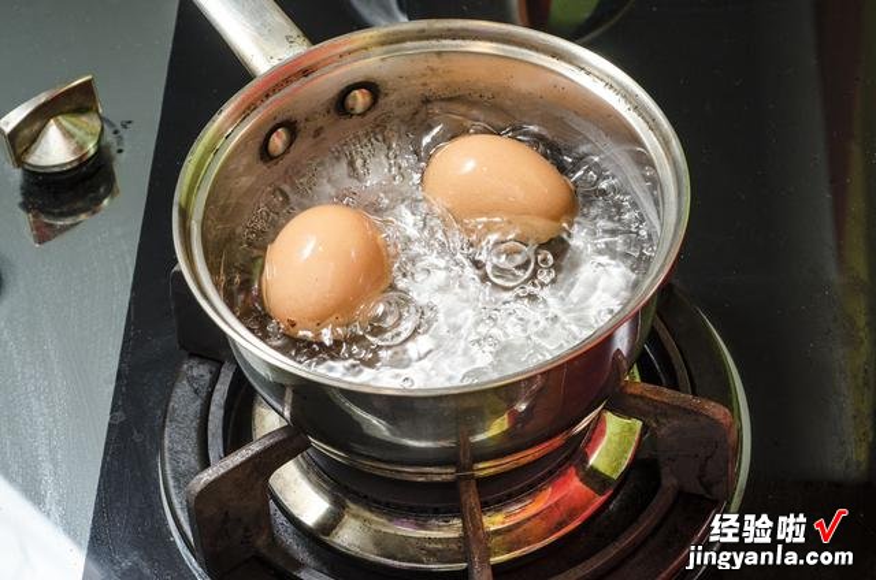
Q1. What's the length of the vector from the brown egg seen at (500,189) to the surface at (753,29)?
A1. As the crow flies, the brown egg seen at (500,189) to the surface at (753,29) is 198 mm.

Q2. What's the length of the vector from the gas stove burner seen at (445,531) to the metal pot rim seen at (345,52)?
A2. As the crow flies, the gas stove burner seen at (445,531) to the metal pot rim seen at (345,52) is 172 mm.

Q3. What's the length of the vector from the surface at (216,371) to the surface at (74,223)?
A3. As the crow flies, the surface at (216,371) to the surface at (74,223) is 110 mm.

Q4. How much extra distance from the camera does the surface at (753,29) have compared with the brown egg seen at (500,189)?
A4. Compared with the brown egg seen at (500,189), the surface at (753,29) is farther from the lens by 137 mm.

Q5. For this image, determine the depth of the metal pot rim.
A5. From the lens, the metal pot rim is about 578 mm away.

Q6. depth from camera for the gas stove burner seen at (445,531)
A6. The camera depth at the gas stove burner seen at (445,531) is 565 mm.

Q7. Determine whether the surface at (132,487) is located at a distance greater than 240 mm from the camera.
A7. yes

Q8. Is the surface at (216,371) less than 1000 mm from the camera?
A8. yes

